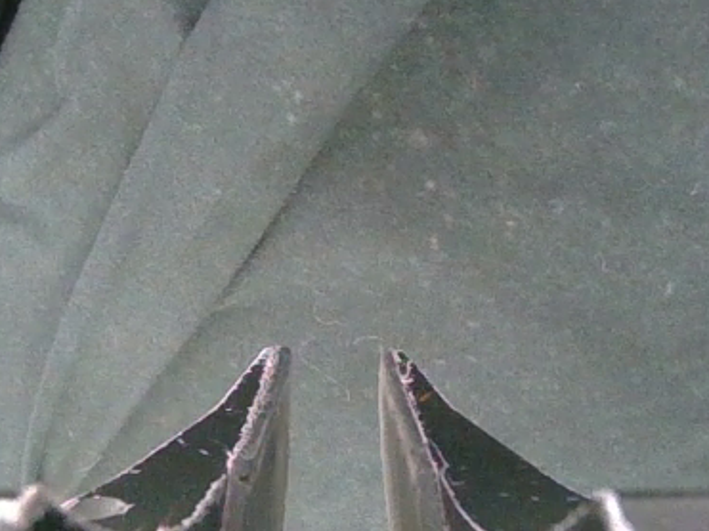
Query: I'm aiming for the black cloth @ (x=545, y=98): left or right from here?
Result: From what I can see, right.
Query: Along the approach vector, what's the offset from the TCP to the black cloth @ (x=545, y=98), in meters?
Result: About 0.071 meters.
